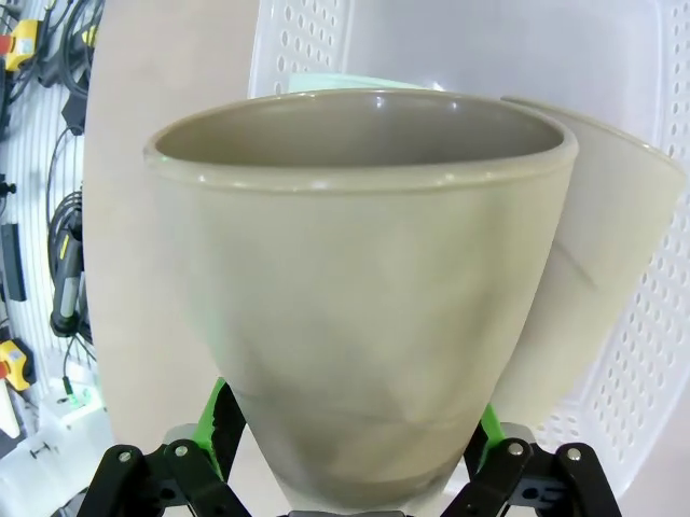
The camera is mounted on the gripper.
Question: The point at [553, 326] or the point at [304, 44], which one's closer? Tell me briefly.
Answer: Should be the point at [553, 326].

Question: The point at [613, 204] or the point at [195, 92], which one's closer? Tell me briefly.
Answer: Should be the point at [613, 204].

Question: The point at [41, 74] or the point at [166, 83], which one's closer? Tell me briefly.
Answer: Should be the point at [166, 83].

Question: What is the Euclidean distance between the point at [195, 92] and the point at [41, 74] in mm? Tell me briefly.
Answer: 443 millimeters or so.

Question: From this vantage point, how far off is the point at [156, 225] in mm? Tell me briefly.
Answer: Roughly 269 millimeters from the viewpoint.

Question: Please compute the straight-line distance between the point at [613, 204] and the point at [553, 326]. In mm, please. Tell me briefly.
Answer: roughly 49 millimeters

Question: What's the straight distance from the point at [156, 225] over to the point at [166, 83] in mm? Tell me briefly.
Answer: Straight line: 108 millimeters.

